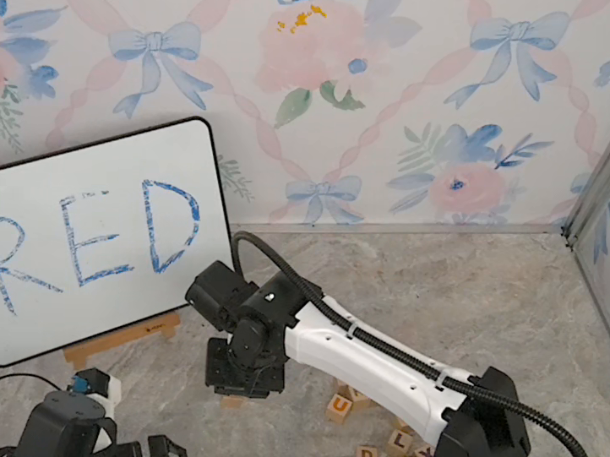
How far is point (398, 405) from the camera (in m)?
0.585
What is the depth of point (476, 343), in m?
1.076
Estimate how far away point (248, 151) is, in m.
1.139
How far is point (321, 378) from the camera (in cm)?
103.2
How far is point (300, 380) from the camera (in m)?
1.026
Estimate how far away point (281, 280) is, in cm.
67.2
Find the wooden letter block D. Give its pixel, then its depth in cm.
(366, 454), 91.5 cm
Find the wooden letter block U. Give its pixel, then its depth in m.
(338, 409), 0.964 m
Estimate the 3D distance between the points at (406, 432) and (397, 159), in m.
0.502
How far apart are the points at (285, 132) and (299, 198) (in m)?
0.159
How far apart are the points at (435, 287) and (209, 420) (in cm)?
48.7
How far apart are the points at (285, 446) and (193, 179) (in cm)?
42.7
